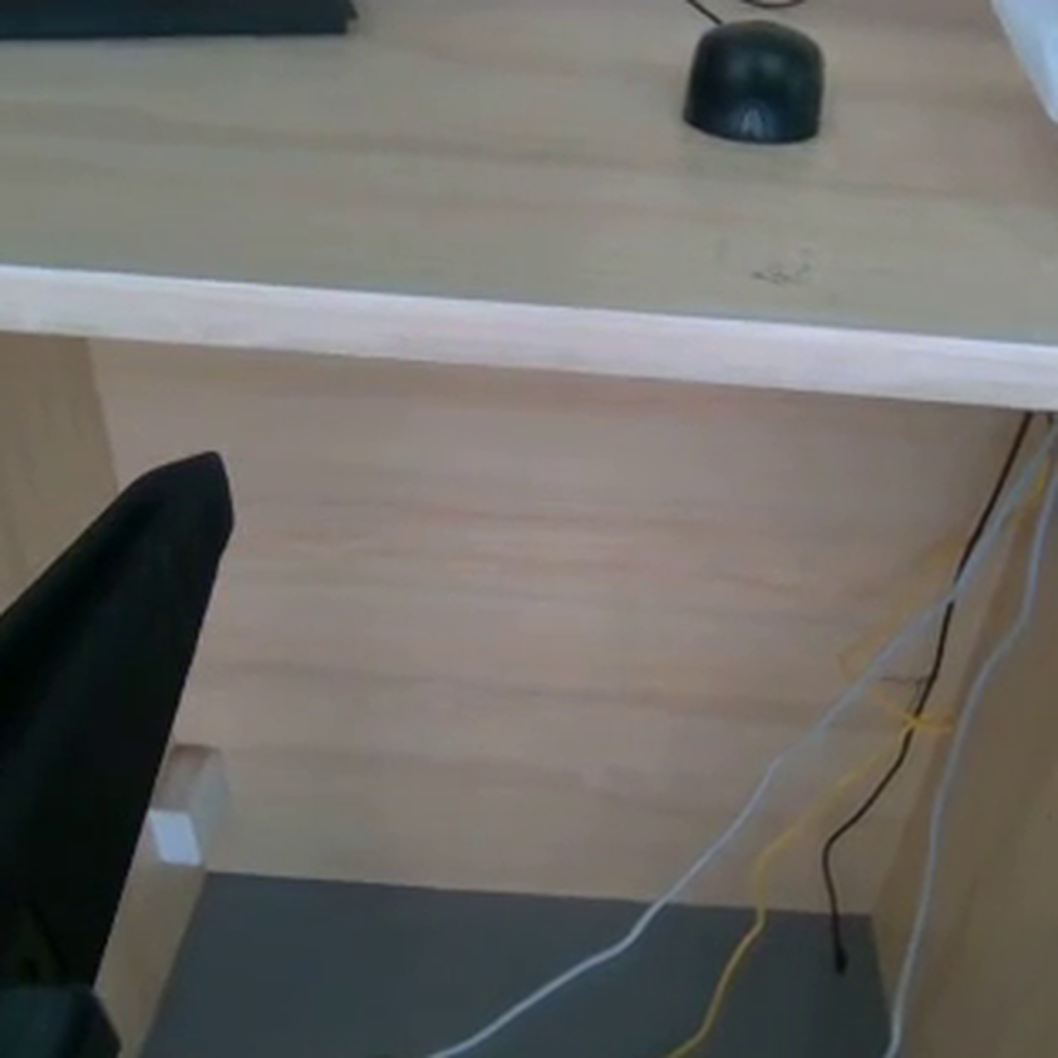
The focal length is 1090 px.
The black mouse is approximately 0.047 m in width.
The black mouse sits 0.376 m from the camera.
